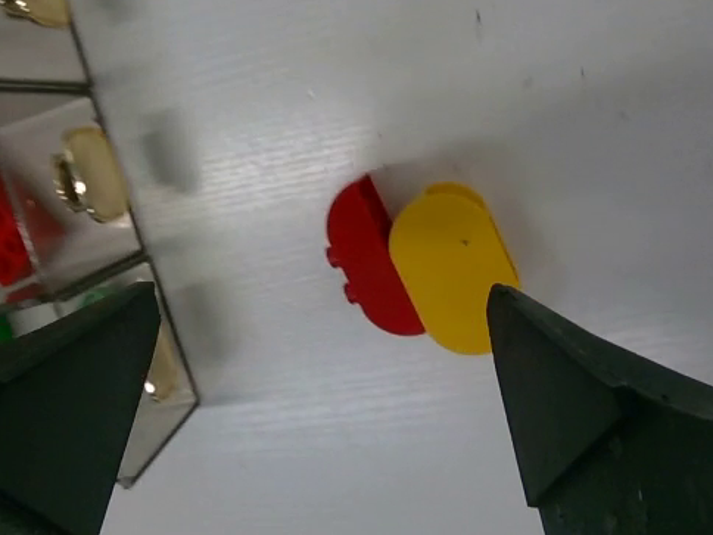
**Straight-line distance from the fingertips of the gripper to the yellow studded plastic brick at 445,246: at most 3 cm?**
no

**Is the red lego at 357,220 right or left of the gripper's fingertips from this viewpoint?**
right

